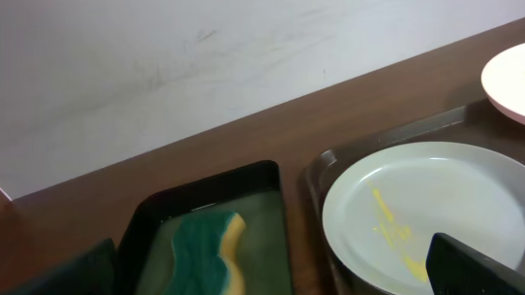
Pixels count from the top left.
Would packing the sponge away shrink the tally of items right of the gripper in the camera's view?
no
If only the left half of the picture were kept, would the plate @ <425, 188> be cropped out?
yes
